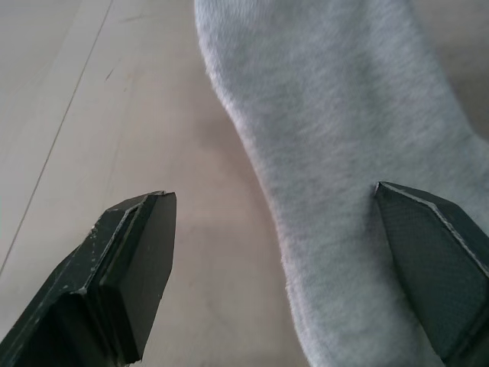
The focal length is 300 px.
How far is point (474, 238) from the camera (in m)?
0.06
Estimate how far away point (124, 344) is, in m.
0.06
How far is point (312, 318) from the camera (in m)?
0.08
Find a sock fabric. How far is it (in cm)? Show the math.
Location: (338, 101)
Opposite edges: (268, 200), (471, 130)
Size in pixels = √((471 − 268)² + (200 − 130)²) = 215 px
Physical size ≈ 7.2 cm
Depth = focal length × physical size ÷ size in pixels = 300 × 7.2 ÷ 215 = 10.0 cm
